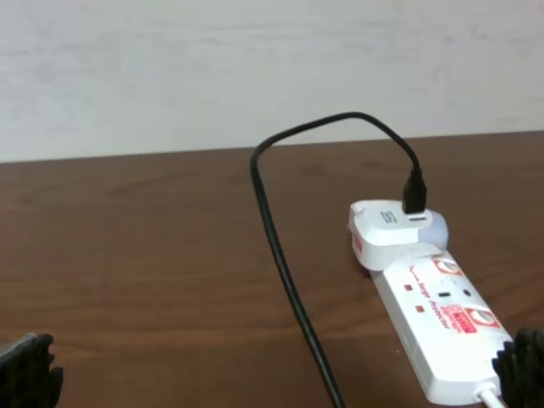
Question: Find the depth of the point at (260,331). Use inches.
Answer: About 12.9 inches from the camera.

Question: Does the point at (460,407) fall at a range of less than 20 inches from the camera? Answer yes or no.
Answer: yes

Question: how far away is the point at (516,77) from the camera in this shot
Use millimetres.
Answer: I'd estimate 614 millimetres.

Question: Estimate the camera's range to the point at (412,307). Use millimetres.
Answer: 313 millimetres.

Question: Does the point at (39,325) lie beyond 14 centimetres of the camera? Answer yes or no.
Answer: yes

